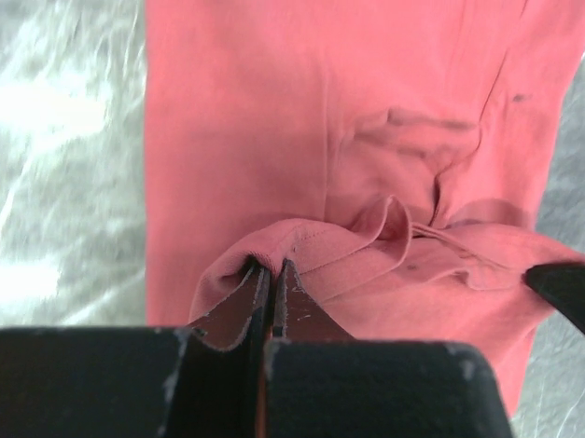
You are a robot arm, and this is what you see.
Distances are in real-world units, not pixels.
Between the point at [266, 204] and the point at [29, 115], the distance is 11.0 centimetres.
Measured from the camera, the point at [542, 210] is 29.5 centimetres away.
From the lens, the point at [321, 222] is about 19.0 centimetres away.
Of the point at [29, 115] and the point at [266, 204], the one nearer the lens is the point at [29, 115].
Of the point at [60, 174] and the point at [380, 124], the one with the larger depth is the point at [380, 124].
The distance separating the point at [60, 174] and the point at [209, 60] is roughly 8.5 centimetres.
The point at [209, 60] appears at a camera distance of 17.2 centimetres.
